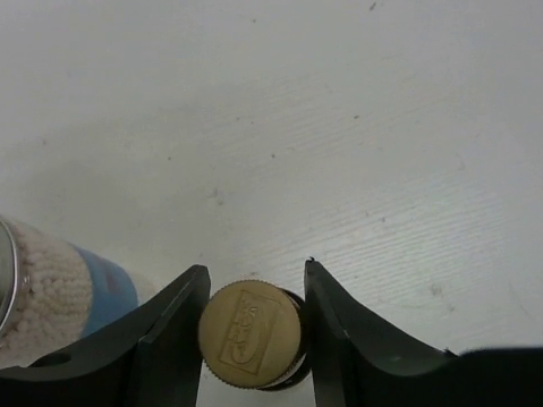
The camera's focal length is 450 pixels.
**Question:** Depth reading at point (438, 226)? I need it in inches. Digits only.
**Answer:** 10.7

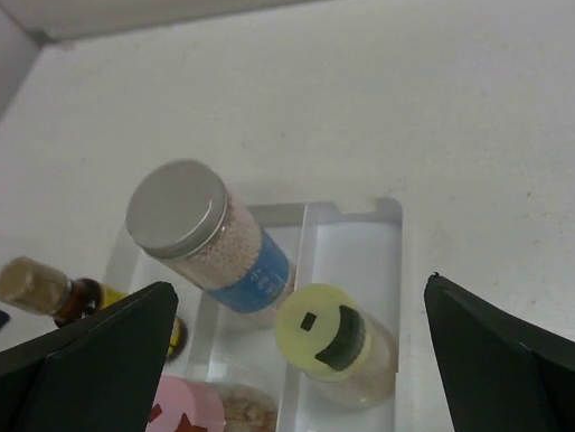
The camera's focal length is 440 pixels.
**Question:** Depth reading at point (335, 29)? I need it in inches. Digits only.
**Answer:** 19.9

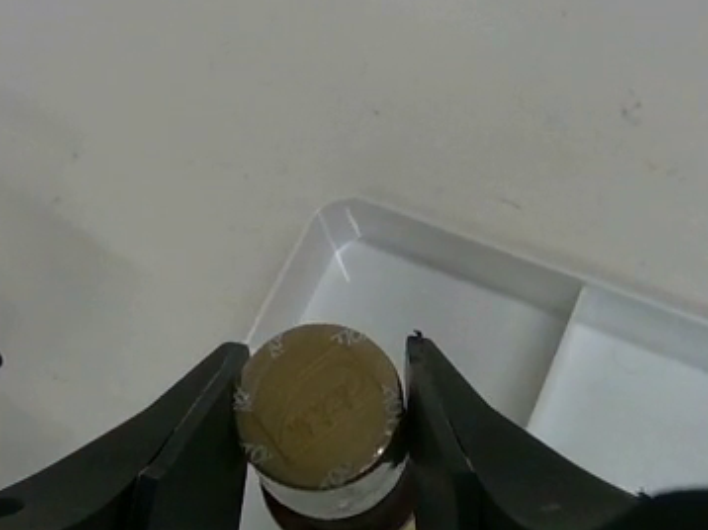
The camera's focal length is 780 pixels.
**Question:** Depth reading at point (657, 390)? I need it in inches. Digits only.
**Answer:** 11.2

